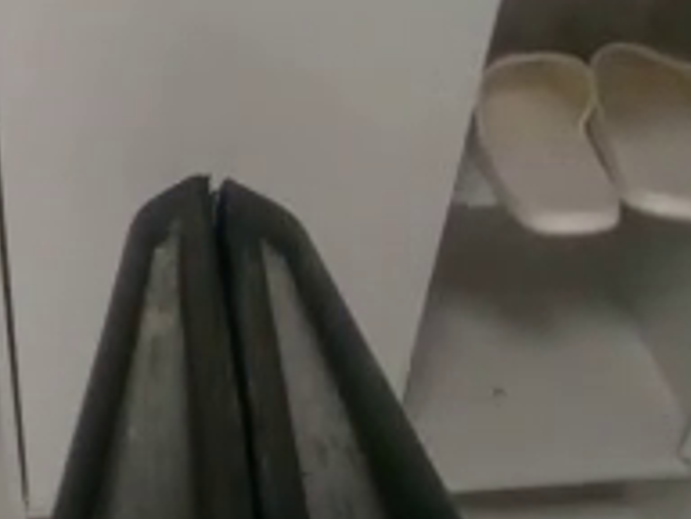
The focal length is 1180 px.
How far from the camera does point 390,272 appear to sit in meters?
0.668

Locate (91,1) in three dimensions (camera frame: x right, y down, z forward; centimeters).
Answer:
(-10.9, -11.0, 49.5)

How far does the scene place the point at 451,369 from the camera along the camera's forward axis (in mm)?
915

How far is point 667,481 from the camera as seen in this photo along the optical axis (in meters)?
0.924

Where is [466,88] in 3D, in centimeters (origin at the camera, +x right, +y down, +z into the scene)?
(5.4, -8.2, 59.0)

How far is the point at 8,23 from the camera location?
489 mm

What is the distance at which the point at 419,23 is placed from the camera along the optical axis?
21.90 inches

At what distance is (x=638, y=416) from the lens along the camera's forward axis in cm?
90.9

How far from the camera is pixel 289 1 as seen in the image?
52.7cm

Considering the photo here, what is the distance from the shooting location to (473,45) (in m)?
0.572

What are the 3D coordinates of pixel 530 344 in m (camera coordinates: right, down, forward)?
(0.135, 0.064, 0.945)

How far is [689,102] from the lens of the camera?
2.624 feet
